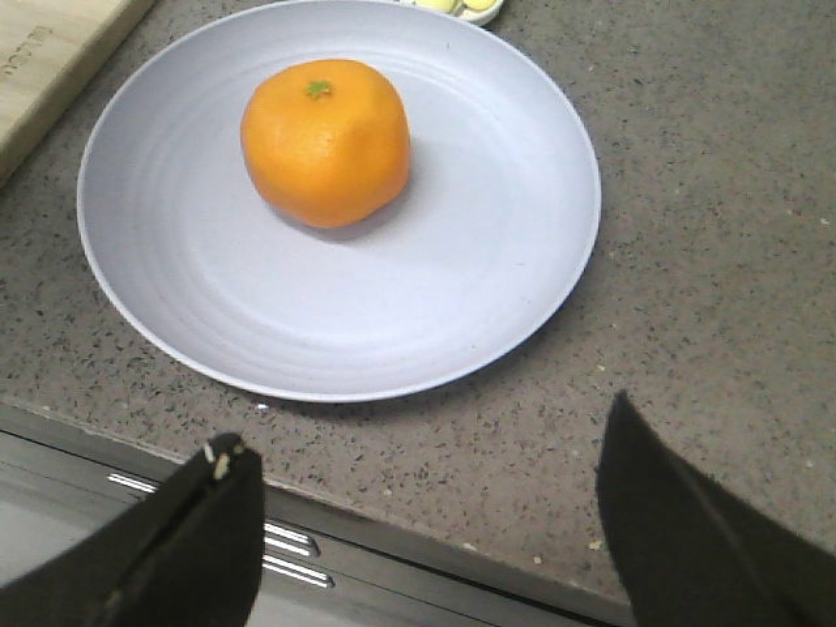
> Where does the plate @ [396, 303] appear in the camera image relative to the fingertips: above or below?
above
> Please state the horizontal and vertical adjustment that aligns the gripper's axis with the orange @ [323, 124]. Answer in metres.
0.041m to the left, 0.045m up
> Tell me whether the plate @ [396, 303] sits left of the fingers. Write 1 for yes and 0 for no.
1
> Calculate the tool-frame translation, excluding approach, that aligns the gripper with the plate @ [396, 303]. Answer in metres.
0.012m to the left, 0.032m down
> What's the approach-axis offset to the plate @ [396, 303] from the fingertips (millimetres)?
169mm
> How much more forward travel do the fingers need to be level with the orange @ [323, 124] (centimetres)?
17.1cm
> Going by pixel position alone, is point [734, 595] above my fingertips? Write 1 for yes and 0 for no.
0
